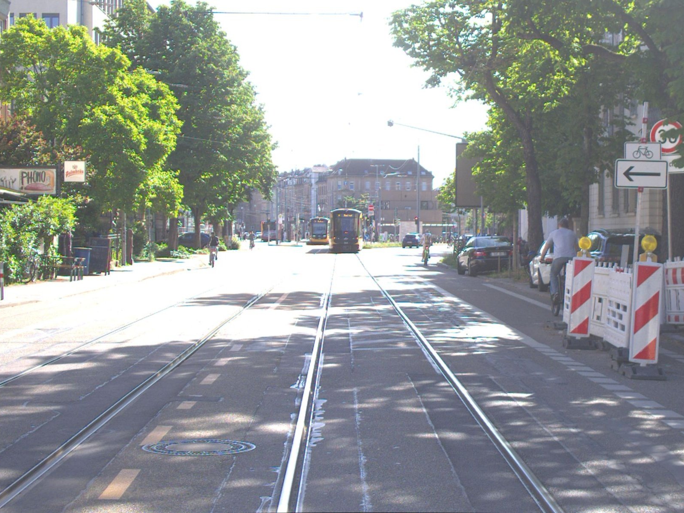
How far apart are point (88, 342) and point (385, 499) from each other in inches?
464

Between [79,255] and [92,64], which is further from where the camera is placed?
[92,64]

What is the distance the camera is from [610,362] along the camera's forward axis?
57.6 ft

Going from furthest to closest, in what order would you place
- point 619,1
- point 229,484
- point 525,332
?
1. point 619,1
2. point 525,332
3. point 229,484

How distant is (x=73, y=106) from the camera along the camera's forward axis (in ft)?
198

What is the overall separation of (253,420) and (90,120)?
48826mm

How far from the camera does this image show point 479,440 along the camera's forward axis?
1081cm

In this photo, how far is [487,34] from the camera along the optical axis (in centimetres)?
4212

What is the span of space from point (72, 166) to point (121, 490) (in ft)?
151

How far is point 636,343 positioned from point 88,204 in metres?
34.5

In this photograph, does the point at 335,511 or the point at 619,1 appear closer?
the point at 335,511

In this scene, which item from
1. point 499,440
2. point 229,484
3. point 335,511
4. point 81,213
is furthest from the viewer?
point 81,213

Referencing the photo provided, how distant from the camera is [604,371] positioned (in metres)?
16.1

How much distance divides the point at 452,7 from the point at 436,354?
2736 centimetres

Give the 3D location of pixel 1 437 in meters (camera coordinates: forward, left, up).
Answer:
(10.82, 2.51, -1.33)

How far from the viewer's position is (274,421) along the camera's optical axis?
11.7 m

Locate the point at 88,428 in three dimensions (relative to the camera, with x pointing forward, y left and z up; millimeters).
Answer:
(11265, 1941, -1307)

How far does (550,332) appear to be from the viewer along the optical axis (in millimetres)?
22752

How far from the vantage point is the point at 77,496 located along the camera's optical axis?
334 inches

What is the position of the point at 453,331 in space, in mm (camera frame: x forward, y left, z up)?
(22448, -1712, -1136)

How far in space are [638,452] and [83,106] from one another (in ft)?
171

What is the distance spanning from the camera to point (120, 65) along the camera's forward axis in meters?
61.0

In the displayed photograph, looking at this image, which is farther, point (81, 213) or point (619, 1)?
point (81, 213)
